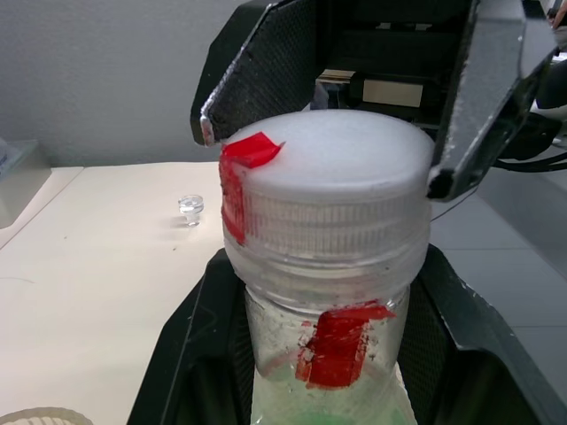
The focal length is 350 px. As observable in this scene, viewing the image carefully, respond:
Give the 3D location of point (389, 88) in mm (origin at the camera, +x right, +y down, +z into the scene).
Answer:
(32, -38, 106)

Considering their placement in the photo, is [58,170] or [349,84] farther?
[58,170]

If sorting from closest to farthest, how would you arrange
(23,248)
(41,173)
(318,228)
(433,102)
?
(318,228) < (433,102) < (23,248) < (41,173)

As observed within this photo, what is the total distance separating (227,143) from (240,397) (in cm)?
4.5

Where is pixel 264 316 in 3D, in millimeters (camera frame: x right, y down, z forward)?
(-4, 19, 64)

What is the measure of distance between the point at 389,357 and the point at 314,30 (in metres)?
0.085

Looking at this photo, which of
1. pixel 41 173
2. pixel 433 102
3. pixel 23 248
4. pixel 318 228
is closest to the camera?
pixel 318 228

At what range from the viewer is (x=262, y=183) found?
5.3 centimetres

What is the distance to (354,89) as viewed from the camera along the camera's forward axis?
4.39 inches

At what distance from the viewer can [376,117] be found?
68mm

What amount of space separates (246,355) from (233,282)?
0.55 inches

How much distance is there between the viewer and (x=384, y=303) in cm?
6.0

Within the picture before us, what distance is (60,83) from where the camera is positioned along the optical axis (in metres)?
0.585

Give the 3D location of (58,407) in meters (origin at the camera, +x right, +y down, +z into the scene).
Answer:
(-0.141, 0.121, 0.217)

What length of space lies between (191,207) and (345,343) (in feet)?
1.220

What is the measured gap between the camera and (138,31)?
1.754 feet

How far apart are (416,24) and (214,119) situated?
0.067m

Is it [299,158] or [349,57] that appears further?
[349,57]

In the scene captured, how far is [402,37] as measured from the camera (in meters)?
0.096

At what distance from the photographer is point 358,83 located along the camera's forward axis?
0.109 m

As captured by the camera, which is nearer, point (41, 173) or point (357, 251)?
point (357, 251)

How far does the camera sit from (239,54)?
67mm

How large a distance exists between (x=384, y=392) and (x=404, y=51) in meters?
0.088
